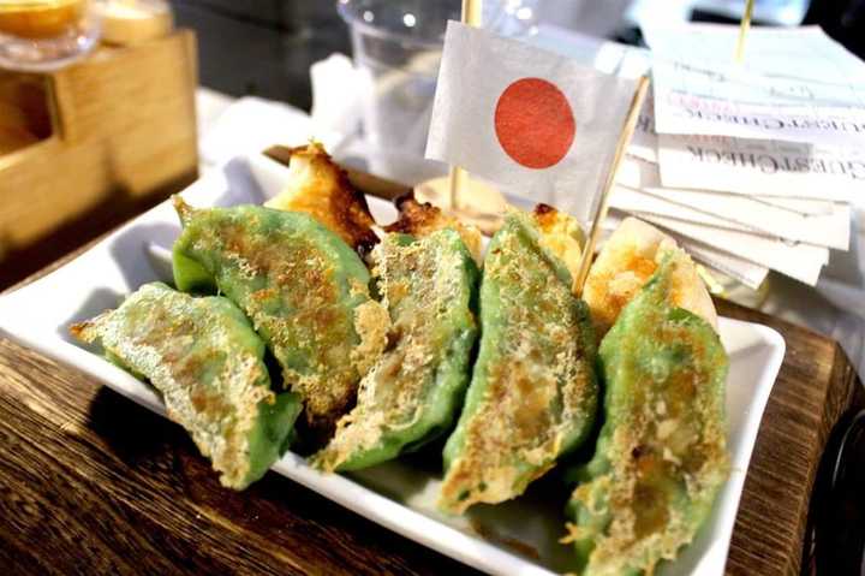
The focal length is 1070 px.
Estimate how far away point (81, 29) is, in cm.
34.0
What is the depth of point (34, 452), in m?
0.25
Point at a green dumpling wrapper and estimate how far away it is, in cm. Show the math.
Position in the image: (522, 370)
Opposite edges: (495, 503), (550, 209)
Span in pixels = √((550 − 495)² + (503 − 209)²) = 299 px
Real span ≈ 6.4 cm
Distance = focal length × real span / span in pixels = 1070 × 6.4 / 299 = 22.9 cm
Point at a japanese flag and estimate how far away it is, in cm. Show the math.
Position in the image: (528, 118)
Opposite edges: (439, 72), (609, 161)
Span in pixels = √((609 − 439)² + (161 − 72)²) = 192 px
Real span ≈ 4.7 cm
Distance = focal length × real span / span in pixels = 1070 × 4.7 / 192 = 26.2 cm
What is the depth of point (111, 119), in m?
0.35
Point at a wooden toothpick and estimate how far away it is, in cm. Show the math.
Position in the image: (609, 184)
Opposite edges: (573, 292), (645, 76)
Span in pixels = √((645 − 573)² + (292 − 76)²) = 228 px
Real span ≈ 5.4 cm
Distance = focal length × real span / span in pixels = 1070 × 5.4 / 228 = 25.3 cm
